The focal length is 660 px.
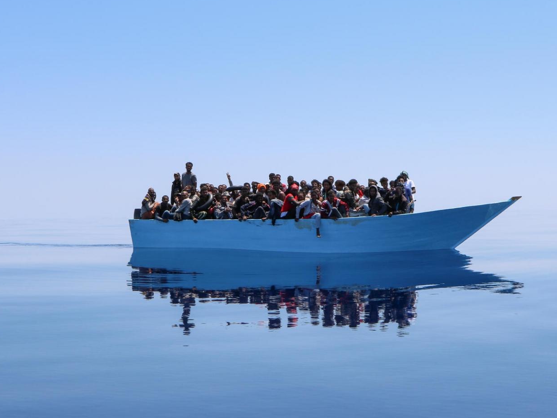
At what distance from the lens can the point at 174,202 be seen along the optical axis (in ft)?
114

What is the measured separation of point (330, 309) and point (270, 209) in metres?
15.5

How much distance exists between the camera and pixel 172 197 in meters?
34.7

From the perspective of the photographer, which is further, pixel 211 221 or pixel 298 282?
pixel 211 221

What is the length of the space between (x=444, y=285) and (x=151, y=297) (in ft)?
28.6

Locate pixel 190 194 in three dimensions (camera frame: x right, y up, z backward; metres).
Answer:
(-4.43, 0.72, -33.68)

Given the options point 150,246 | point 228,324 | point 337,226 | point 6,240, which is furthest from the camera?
point 6,240

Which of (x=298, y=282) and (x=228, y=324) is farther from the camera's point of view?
(x=298, y=282)

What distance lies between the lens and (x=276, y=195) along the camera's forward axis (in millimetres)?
29838

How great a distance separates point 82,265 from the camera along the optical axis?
31.5 metres

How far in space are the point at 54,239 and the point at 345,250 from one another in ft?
127

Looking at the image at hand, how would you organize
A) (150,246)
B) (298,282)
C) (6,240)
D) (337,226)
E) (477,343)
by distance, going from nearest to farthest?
(477,343) → (298,282) → (337,226) → (150,246) → (6,240)

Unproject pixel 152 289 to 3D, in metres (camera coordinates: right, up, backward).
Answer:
(-3.95, -2.51, -20.99)

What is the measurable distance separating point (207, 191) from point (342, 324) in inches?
817

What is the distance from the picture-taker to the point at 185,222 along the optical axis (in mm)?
34240

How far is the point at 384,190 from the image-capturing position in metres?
29.1

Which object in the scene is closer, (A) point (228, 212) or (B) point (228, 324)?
(B) point (228, 324)

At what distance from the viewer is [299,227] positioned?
29968 millimetres

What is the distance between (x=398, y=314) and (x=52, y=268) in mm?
19618

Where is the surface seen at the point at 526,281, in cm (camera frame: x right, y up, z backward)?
(819, -240, -2155)

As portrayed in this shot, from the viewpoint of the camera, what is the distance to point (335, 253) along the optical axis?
3000 centimetres

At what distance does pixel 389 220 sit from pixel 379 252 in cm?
194

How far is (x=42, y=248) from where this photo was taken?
4653cm
